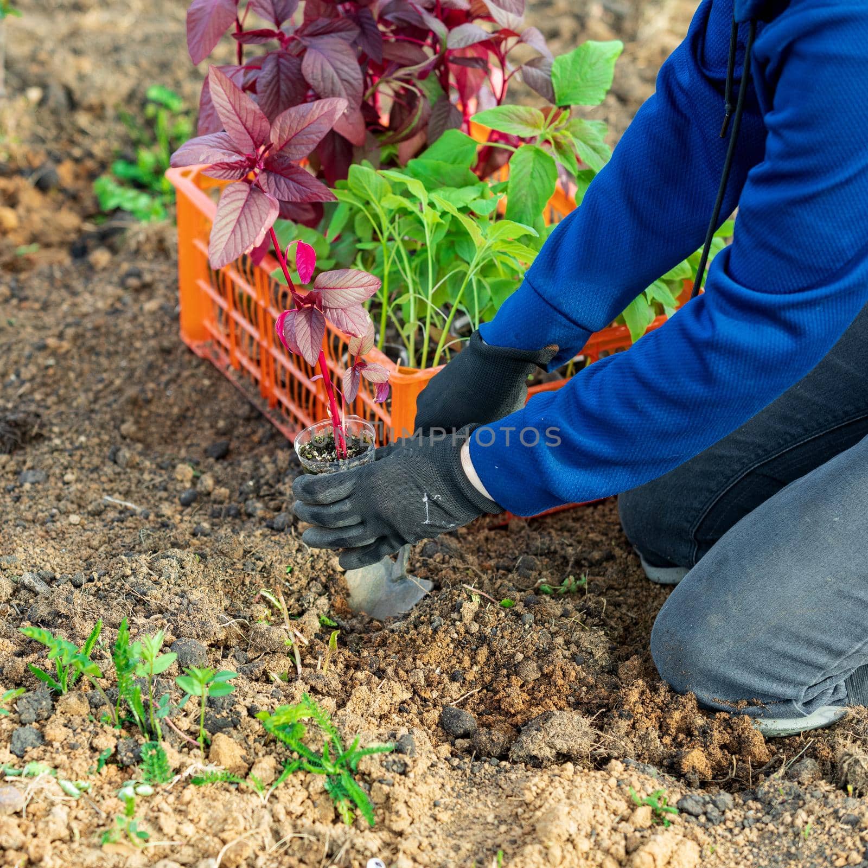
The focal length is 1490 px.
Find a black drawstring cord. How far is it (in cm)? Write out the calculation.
Pixel: (729, 159)
Opposite edges: (695, 297), (755, 24)
Apparent span = √((755 - 695)² + (297 - 24)²) = 280 px
Physical span ≈ 25.1 cm
Distance from the camera = focal length × physical span / apparent span = 1490 × 25.1 / 280 = 133.6 cm
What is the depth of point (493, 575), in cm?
161.8
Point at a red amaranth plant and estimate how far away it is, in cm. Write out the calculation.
Pixel: (266, 199)
Opposite edges: (214, 67), (344, 455)
Apparent span = √((344 - 214)² + (455 - 67)²) = 409 px
Physical span ≈ 37.7 cm
Distance from the camera = focal length × physical span / apparent span = 1490 × 37.7 / 409 = 137.3 cm
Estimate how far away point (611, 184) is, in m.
1.43
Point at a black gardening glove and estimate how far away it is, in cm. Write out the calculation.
Pixel: (390, 501)
Opposite edges: (301, 537), (466, 478)
Apparent span = √((466 - 301)² + (537 - 478)²) = 175 px
Physical span ≈ 16.6 cm
Distance from the camera = focal length × physical span / apparent span = 1490 × 16.6 / 175 = 141.3 cm
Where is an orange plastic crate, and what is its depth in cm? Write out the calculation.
Pixel: (257, 347)
Opposite edges: (180, 295), (559, 385)
Apparent span = √((559 - 180)² + (385 - 295)²) = 390 px
Physical span ≈ 48.0 cm
Distance from the camera = focal length × physical span / apparent span = 1490 × 48.0 / 390 = 183.4 cm
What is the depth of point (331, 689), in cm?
140.6
